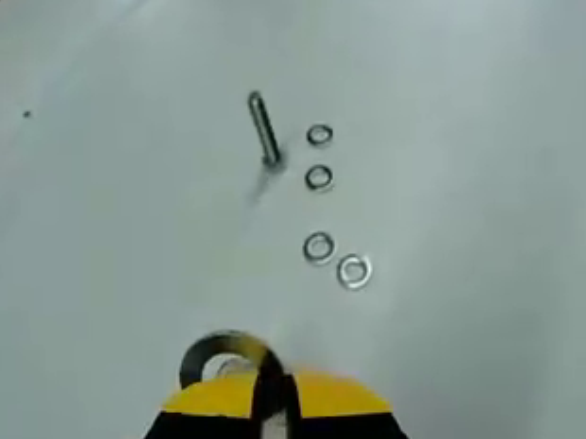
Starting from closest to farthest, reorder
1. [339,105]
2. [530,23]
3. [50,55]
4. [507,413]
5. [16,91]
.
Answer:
1. [507,413]
2. [339,105]
3. [530,23]
4. [16,91]
5. [50,55]

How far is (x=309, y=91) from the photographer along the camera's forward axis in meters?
0.29

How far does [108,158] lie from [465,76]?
28.8 cm

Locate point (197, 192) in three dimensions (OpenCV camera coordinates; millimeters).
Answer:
(-63, -18, 260)

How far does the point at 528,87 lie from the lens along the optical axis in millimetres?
262

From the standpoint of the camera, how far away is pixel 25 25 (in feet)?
1.63

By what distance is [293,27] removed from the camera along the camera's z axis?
337 millimetres

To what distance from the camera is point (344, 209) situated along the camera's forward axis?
0.775 ft

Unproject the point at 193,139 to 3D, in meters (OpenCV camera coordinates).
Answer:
(-0.073, -0.059, 0.285)

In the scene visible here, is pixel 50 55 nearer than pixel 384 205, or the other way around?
pixel 384 205

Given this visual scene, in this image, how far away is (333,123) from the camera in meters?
0.27

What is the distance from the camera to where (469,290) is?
200mm

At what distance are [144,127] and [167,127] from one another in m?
0.02

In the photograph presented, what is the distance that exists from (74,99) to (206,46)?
145mm

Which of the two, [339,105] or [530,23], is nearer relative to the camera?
[339,105]

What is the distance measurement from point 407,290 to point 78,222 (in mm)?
229

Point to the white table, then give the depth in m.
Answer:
[488,76], 0.272 m

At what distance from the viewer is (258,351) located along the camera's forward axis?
0.13 m
